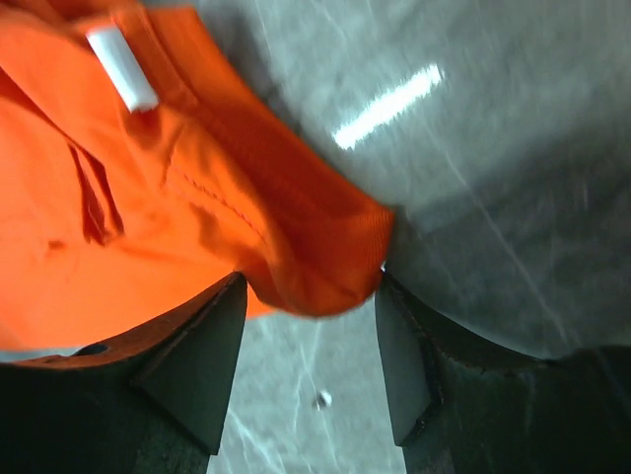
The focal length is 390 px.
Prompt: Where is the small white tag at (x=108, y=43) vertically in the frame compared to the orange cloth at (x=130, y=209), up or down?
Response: up

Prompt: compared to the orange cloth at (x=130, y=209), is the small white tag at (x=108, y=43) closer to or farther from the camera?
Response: closer

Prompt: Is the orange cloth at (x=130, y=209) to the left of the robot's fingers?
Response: yes

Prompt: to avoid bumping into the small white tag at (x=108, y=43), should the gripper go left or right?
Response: right

